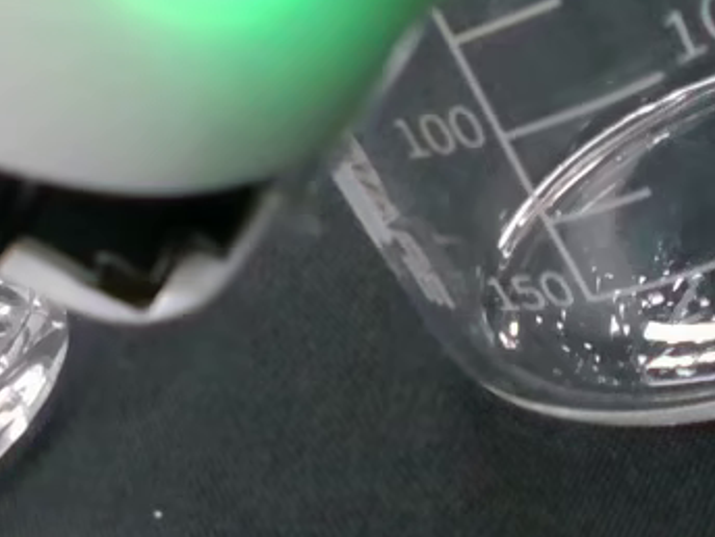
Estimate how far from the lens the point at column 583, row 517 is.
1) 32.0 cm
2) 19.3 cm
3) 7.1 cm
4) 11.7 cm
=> 4) 11.7 cm
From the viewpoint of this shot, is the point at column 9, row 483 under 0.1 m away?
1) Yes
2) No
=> 2) No
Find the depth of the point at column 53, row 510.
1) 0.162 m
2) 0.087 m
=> 1) 0.162 m
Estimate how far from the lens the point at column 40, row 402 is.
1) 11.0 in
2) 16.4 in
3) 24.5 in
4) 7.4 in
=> 4) 7.4 in
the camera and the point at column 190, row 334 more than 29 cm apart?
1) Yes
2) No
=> 2) No
